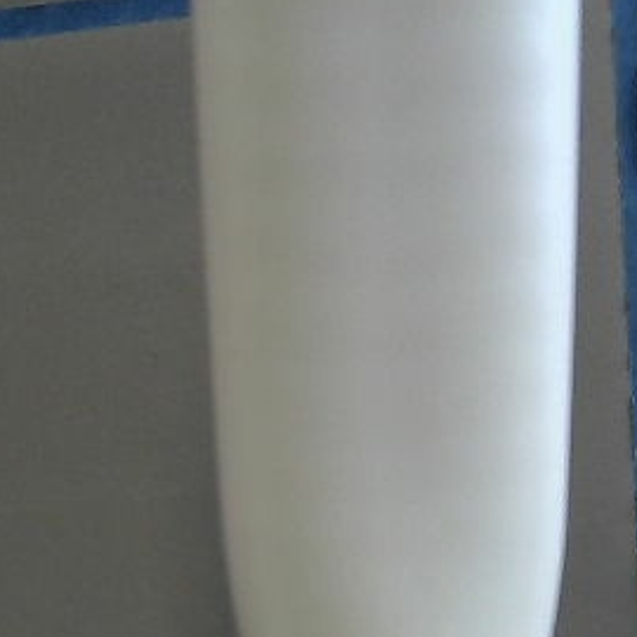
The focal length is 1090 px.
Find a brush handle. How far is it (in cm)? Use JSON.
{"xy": [388, 62], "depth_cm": 10.3}
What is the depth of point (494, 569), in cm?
11.0
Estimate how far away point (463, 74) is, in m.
0.104
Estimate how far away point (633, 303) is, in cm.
36.1
